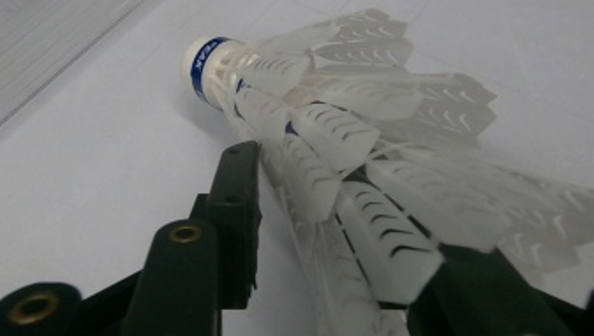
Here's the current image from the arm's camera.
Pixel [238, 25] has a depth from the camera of 17.4 cm.
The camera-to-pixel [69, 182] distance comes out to 14.5 cm.
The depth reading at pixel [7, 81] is 17.2 cm.
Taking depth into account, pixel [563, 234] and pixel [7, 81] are 22.4 cm apart.
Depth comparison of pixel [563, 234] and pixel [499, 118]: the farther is pixel [499, 118].
